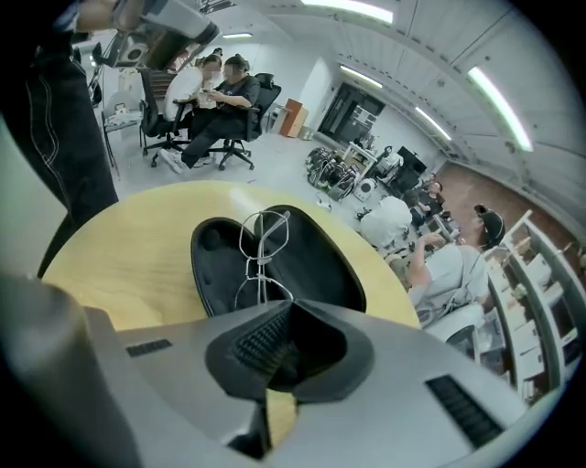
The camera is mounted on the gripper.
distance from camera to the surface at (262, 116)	120.2 cm.
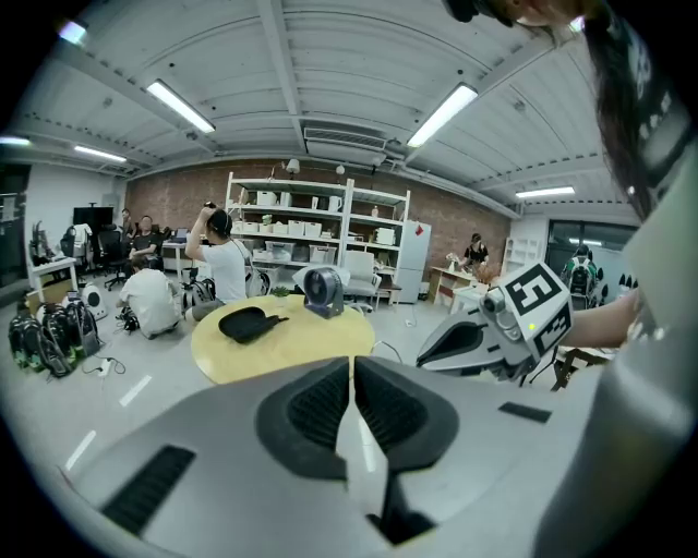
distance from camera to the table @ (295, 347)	41.7 cm.
